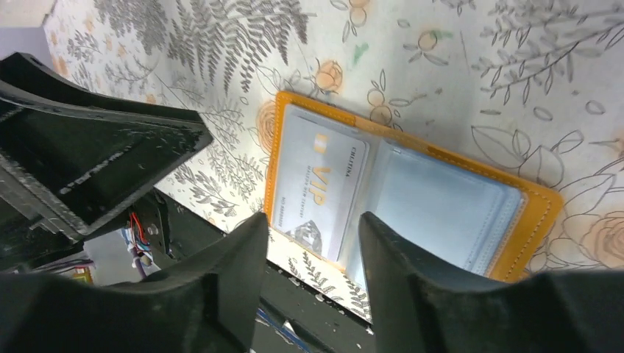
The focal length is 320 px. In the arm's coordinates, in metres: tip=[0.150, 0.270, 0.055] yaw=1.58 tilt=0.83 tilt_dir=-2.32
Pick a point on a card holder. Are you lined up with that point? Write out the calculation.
Card holder: pixel (475, 213)
Spot straight below the gripper: (359, 193)
Gap right in the image: about 0.060 m
Gap up in the image: about 0.003 m
Image right, in the arm's axes = (cos(yaw), sin(yaw)) = (cos(1.58), sin(1.58)) = (-0.009, 1.000)
Image up, in the arm's axes = (-sin(yaw), cos(yaw)) = (-1.000, -0.009)
Move = gap right * image right + gap up * image up = 0.060 * (-0.009, 1.000) + 0.003 * (-1.000, -0.009) = (-0.004, 0.060) m
Target = tip + move = (0.150, 0.270) + (-0.004, 0.060) = (0.146, 0.330) m
Distance to move = sqrt((-0.004)^2 + 0.060^2) = 0.060 m
Lined up (within 0.02 m)? 0.060 >= 0.02, so no
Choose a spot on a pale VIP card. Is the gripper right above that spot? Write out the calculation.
Pale VIP card: pixel (321, 154)
Spot straight below the gripper: (359, 193)
Gap right in the image: about -0.025 m
Gap up in the image: about 0.019 m
Image right, in the arm's axes = (cos(yaw), sin(yaw)) = (cos(1.58), sin(1.58)) = (-0.009, 1.000)
Image up, in the arm's axes = (-sin(yaw), cos(yaw)) = (-1.000, -0.009)
Move = gap right * image right + gap up * image up = -0.025 * (-0.009, 1.000) + 0.019 * (-1.000, -0.009) = (-0.019, -0.025) m
Target = tip + move = (0.150, 0.270) + (-0.019, -0.025) = (0.131, 0.245) m
Distance to move = sqrt((-0.019)^2 + (-0.025)^2) = 0.031 m
Lined up (within 0.02 m)? 0.031 >= 0.02, so no
